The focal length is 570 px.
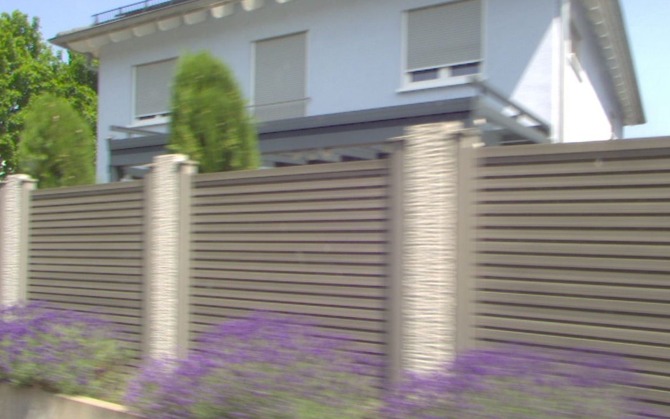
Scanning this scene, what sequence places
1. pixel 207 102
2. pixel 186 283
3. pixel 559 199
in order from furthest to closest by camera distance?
pixel 207 102 → pixel 186 283 → pixel 559 199

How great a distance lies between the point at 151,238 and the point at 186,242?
41cm

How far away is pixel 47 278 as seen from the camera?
221 inches

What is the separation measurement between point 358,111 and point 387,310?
8.56 feet

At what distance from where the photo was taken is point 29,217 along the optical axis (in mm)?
5835

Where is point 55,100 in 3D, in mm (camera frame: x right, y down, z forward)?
(-2952, -1098, 6449)

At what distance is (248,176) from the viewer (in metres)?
4.15

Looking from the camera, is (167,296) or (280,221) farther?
(167,296)

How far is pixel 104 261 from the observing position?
5109mm

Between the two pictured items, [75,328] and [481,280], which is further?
[75,328]

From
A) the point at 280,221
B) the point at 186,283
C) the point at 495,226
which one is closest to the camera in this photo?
the point at 495,226

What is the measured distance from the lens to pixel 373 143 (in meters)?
5.47

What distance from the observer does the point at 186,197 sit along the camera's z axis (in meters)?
4.52

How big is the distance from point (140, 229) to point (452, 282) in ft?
9.30

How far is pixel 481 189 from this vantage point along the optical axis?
3118 mm

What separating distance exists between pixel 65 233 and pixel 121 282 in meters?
0.91

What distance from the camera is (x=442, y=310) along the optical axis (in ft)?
10.4

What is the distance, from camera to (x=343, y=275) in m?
3.66

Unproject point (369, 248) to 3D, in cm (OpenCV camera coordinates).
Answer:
(22, 24, 356)

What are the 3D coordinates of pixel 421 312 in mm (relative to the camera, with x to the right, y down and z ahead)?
(499, 574, 3237)

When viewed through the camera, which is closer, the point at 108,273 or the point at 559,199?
the point at 559,199

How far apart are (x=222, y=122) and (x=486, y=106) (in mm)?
2348

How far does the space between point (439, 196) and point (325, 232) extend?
86cm
